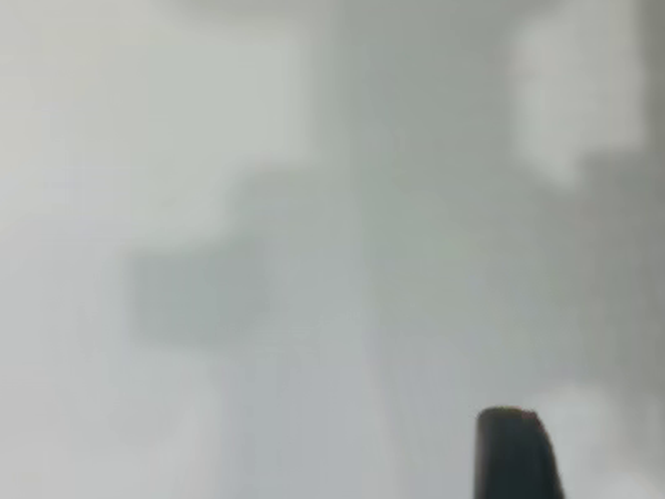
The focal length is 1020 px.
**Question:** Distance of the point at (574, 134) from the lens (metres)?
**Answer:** 0.246 metres

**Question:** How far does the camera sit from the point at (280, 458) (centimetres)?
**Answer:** 26.5 centimetres

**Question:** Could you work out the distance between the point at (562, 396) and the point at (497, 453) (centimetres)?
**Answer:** 15.5 centimetres

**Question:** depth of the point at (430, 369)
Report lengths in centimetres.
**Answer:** 25.9 centimetres

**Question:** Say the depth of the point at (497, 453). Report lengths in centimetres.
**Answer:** 11.0 centimetres

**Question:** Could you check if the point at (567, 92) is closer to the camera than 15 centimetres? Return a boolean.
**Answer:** false

